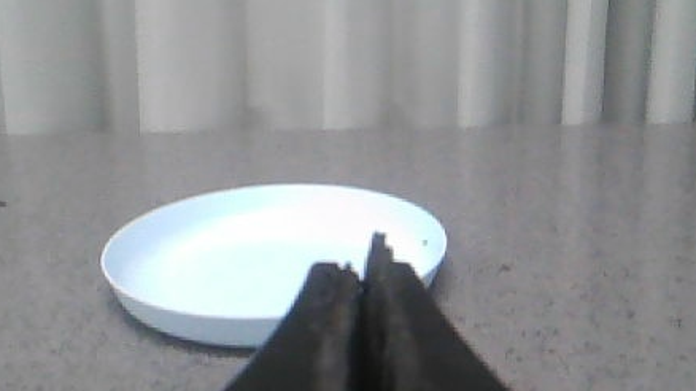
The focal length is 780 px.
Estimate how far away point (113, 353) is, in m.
0.355
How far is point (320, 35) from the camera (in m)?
0.750
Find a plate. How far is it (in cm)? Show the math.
Pixel: (239, 255)
Endpoints: (119, 300), (433, 215)
Size in the image = sqrt((433 - 119)^2 + (300 - 215)^2) = 325 px
True size ≈ 18.5 cm
Distance = focal length * true size / size in the image = 780 * 18.5 / 325 = 44.4 cm
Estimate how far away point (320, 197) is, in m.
0.515
